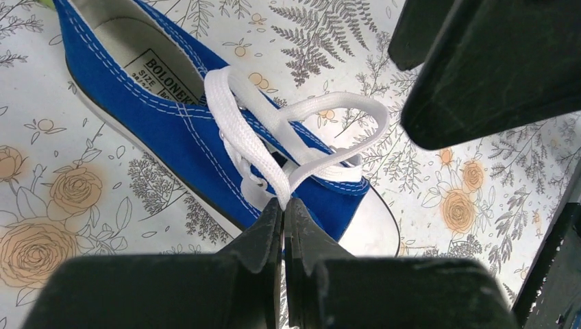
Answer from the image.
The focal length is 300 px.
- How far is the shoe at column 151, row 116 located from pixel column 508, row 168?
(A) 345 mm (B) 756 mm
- A
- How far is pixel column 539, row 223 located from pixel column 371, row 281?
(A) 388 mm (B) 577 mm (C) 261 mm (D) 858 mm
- A
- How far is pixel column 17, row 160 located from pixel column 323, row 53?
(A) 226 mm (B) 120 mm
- A
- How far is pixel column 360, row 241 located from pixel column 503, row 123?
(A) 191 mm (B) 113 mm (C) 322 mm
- A
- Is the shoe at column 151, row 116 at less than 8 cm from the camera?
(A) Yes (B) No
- B
